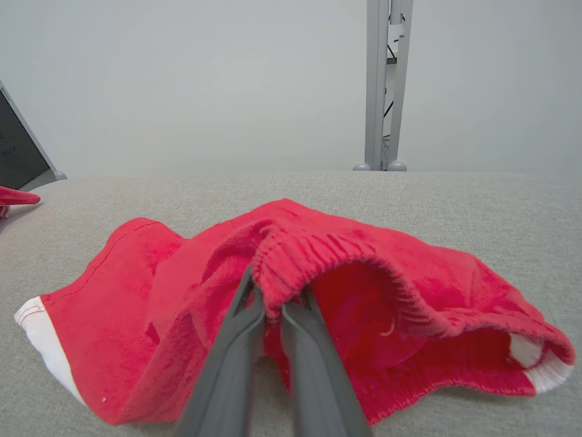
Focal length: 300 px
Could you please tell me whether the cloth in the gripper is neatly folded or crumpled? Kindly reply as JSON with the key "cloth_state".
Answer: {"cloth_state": "crumpled"}
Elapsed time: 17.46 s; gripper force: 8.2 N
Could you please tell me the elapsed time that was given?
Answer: 17.46 s
How far away from the viewer does the point at x=467, y=177 sit in metres?
Answer: About 0.35 m.
Please report the distance between the lens and the point located at x=330, y=249. Give it in metres.
Answer: About 0.09 m.
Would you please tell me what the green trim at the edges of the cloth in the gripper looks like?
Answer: The trim is white, not green.
Ranking the point at x=145, y=169 and the point at x=89, y=45 by distance from the camera, which comes out farther?
Answer: The point at x=145, y=169.
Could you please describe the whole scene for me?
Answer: A gripper with two dark fingers is pinching a ribbed edge of a crumpled red cloth item with white trim, which lies on a grey surface. Behind it are a plain pale wall and an upright metal frame, with part of a dark panel and another bit of red at the left edge.
Could you figure out which of the point at x=285, y=178 and the point at x=322, y=26 is farther away?
Answer: The point at x=322, y=26.
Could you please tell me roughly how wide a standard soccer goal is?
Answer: A standard soccer goal is about 7.32 metres wide between the posts.
